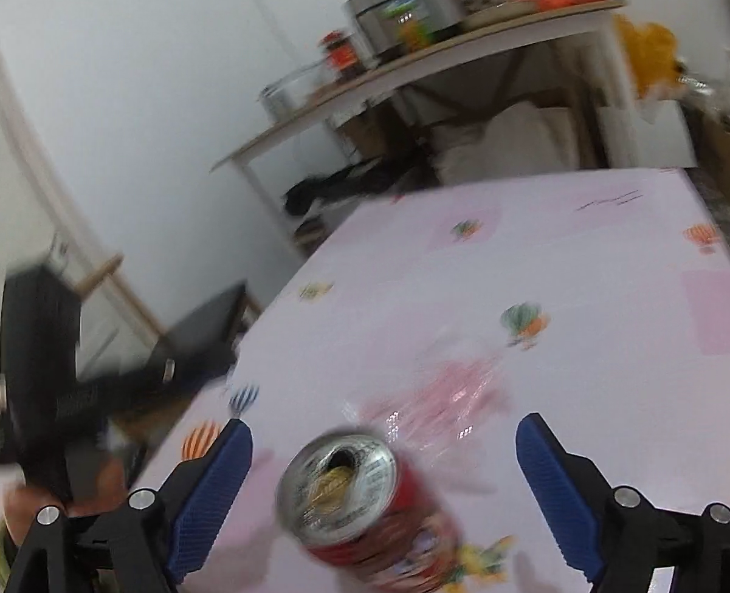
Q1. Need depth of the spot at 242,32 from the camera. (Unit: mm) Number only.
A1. 1786

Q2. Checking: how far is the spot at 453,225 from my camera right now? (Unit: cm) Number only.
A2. 50.6

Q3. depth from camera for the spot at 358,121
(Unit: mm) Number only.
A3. 1614

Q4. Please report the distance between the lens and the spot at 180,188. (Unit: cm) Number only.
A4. 156.3

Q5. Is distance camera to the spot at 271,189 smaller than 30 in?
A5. Nope.

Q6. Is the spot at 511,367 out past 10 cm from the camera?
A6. Yep.

